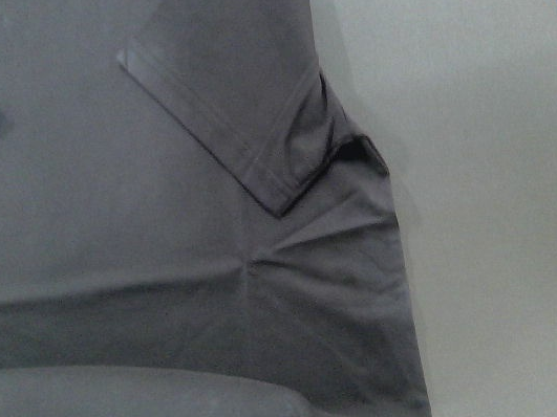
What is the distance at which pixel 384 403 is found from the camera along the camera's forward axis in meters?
0.31

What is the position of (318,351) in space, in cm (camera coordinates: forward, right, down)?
(32.6, 2.7, 9.6)

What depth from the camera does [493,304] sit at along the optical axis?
0.980ft

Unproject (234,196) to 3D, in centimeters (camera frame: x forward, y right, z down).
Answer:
(34.2, -3.1, -0.9)

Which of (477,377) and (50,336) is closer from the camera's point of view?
(477,377)

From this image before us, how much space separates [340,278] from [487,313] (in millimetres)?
92

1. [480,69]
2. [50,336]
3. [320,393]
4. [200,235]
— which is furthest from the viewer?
[50,336]

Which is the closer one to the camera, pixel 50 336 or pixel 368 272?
pixel 368 272

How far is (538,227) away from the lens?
292mm

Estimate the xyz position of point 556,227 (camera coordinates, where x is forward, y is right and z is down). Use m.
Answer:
(0.289, 0.165, 0.012)

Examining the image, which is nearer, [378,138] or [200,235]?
[378,138]

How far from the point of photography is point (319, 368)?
1.067 ft

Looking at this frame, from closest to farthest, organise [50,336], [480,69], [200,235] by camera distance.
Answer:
[480,69], [200,235], [50,336]

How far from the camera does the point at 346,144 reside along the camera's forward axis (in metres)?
0.32

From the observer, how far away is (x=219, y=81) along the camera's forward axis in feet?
1.13

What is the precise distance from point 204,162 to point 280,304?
0.374ft

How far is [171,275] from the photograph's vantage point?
0.35m

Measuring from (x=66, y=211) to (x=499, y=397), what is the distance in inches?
13.11

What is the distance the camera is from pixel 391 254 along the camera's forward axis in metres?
0.31

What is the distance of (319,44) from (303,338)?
0.654 ft

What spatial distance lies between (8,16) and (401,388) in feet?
1.36

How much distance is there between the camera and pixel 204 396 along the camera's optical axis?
24.6cm

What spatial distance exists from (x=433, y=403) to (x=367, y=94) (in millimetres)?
203
